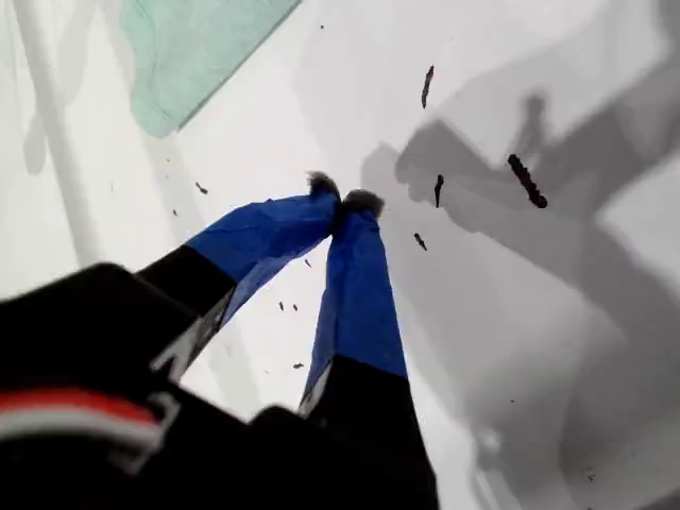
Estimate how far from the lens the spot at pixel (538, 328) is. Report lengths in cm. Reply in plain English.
The spot at pixel (538, 328) has a depth from the camera of 13.3 cm.

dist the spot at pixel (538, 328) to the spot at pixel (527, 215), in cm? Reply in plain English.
The distance of the spot at pixel (538, 328) from the spot at pixel (527, 215) is about 3.0 cm.

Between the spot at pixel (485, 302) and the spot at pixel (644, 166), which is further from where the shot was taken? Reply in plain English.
As for the spot at pixel (644, 166) and the spot at pixel (485, 302), the farther away is the spot at pixel (485, 302).

